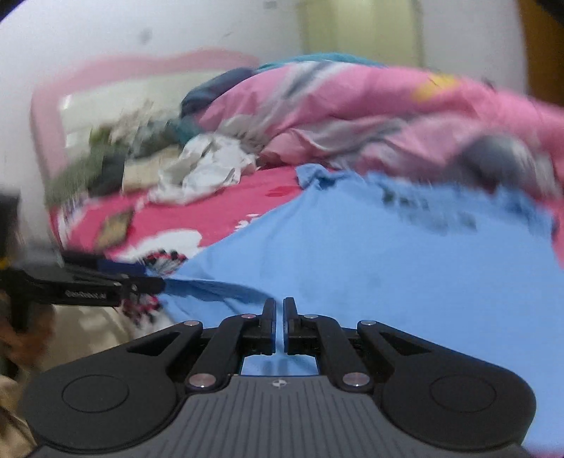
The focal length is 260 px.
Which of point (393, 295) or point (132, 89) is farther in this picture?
point (132, 89)

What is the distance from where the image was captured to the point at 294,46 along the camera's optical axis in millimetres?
1946

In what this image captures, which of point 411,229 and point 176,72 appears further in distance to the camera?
point 176,72

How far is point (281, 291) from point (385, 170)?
43.6cm

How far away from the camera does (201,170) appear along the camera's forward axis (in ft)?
1.924

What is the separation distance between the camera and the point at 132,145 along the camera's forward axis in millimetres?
794

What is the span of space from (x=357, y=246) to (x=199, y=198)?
0.343 meters

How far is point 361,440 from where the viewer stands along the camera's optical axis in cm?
3.7

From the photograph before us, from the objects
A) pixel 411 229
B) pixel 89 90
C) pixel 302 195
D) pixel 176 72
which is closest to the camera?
pixel 411 229

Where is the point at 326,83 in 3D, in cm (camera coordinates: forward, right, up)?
(55.8, 11.7, 38.7)

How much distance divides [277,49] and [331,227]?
2151 millimetres

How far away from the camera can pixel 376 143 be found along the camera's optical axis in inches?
22.10

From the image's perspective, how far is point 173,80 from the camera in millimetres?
1193

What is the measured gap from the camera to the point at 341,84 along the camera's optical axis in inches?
21.54

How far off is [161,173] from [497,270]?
2.166ft

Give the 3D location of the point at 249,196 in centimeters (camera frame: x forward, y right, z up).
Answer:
(52.3, -6.0, 8.9)

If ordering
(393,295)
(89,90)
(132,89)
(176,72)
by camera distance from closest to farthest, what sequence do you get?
(393,295) → (89,90) → (132,89) → (176,72)

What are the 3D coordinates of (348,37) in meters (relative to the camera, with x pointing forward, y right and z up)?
(1.736, 0.600, 1.780)

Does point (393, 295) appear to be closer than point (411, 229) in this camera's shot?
Yes

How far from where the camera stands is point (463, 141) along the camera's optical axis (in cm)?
42.6

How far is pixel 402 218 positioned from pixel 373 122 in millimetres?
318

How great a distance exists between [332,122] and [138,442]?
2.214 feet

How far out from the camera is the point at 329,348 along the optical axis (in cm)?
7.2
